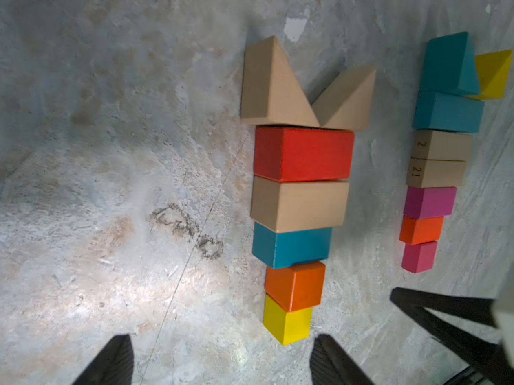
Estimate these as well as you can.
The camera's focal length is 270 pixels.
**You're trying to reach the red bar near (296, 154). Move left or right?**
The red bar near (296, 154)? right.

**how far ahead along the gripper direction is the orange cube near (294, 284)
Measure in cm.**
7.4cm.

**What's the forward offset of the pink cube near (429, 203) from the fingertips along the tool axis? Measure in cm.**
The pink cube near (429, 203): 16.7cm.

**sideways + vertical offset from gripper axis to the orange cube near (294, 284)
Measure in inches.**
The gripper should go 1.9in to the right and 1.8in down.

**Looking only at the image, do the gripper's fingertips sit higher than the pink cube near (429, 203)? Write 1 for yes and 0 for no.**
0.

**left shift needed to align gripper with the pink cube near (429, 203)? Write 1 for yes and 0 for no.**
0

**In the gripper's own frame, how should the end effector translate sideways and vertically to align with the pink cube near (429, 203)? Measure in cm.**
The alignment correction needed for the pink cube near (429, 203) in the end effector's frame is 20.1cm to the right and 3.9cm down.

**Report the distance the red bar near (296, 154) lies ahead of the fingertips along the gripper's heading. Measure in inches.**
Around 3.6in to go.

